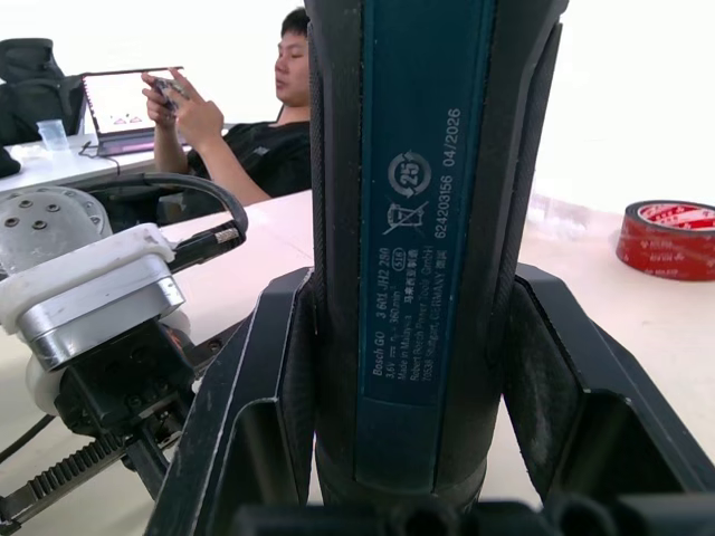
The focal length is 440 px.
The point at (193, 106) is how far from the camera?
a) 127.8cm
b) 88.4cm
b
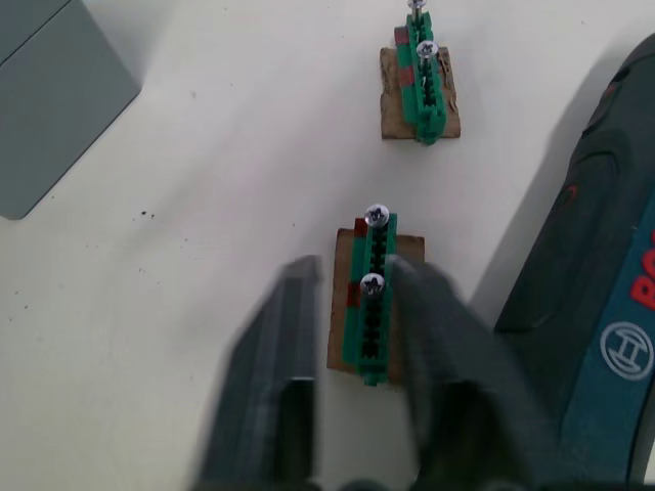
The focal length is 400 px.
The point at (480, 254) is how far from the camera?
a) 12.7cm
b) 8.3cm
a
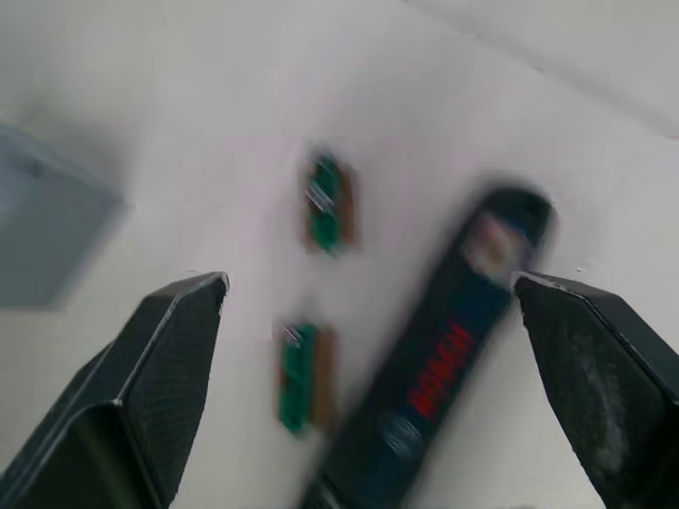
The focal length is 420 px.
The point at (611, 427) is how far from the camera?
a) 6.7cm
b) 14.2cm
a
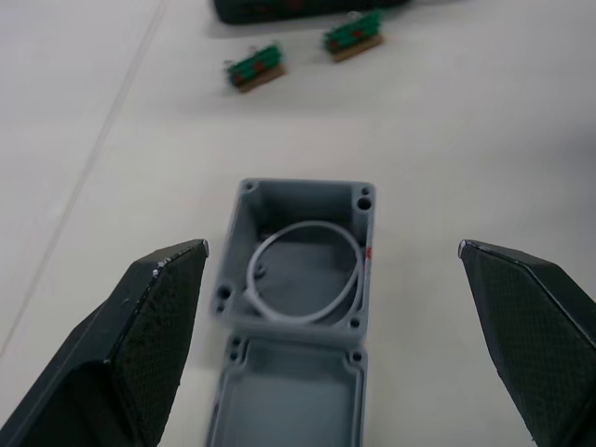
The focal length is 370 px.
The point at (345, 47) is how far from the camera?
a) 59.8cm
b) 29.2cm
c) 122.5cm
b
